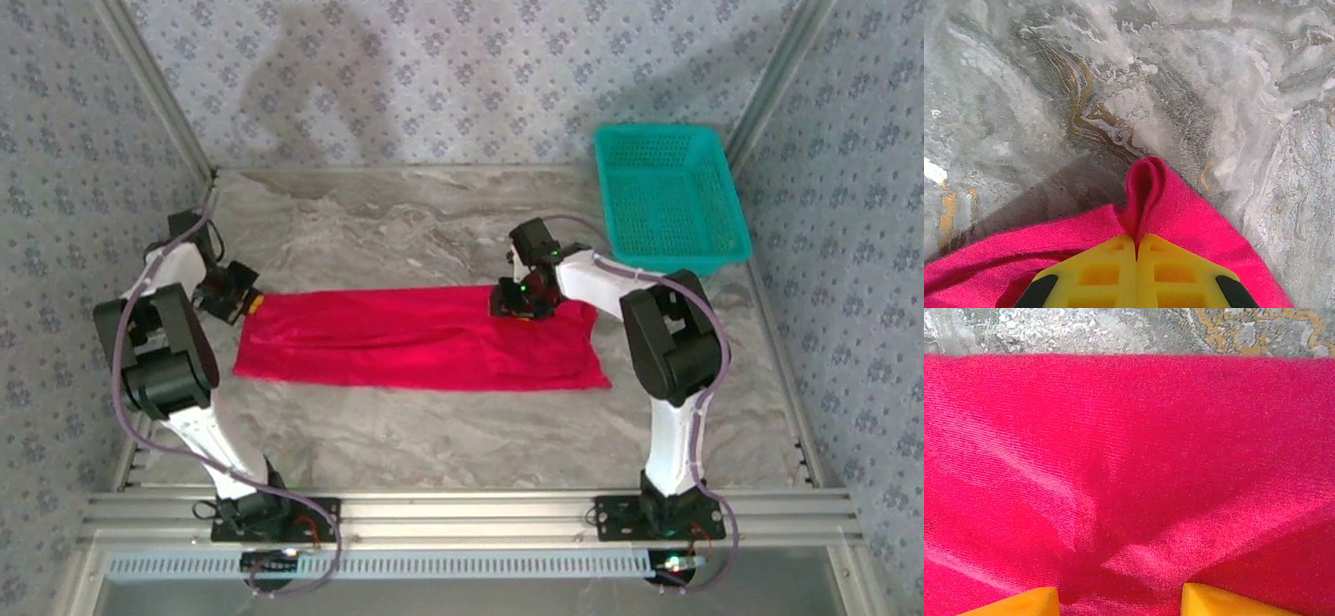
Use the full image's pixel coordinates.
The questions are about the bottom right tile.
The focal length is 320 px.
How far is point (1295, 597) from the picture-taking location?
78mm

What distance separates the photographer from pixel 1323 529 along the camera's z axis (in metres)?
0.075

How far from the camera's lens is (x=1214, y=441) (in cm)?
7.8

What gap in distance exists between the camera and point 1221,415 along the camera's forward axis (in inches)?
3.05

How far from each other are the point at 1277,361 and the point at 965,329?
0.315 feet

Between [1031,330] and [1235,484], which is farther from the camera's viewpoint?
[1031,330]

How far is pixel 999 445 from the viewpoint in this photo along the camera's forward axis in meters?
0.093

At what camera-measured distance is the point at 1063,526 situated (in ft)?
0.307

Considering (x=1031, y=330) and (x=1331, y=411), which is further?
(x=1031, y=330)

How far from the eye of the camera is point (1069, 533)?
0.306ft

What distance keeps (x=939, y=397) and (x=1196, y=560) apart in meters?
0.089

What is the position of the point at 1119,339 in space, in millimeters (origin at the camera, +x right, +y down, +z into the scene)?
(-3, -34, 91)

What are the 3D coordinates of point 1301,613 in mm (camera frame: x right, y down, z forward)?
(42, 37, 78)

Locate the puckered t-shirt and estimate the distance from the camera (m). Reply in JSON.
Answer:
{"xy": [1116, 445], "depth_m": 0.084}

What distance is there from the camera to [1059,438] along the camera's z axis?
87 mm

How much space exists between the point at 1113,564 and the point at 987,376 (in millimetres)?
66

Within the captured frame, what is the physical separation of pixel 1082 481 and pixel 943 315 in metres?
0.077

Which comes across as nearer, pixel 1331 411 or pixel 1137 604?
pixel 1331 411
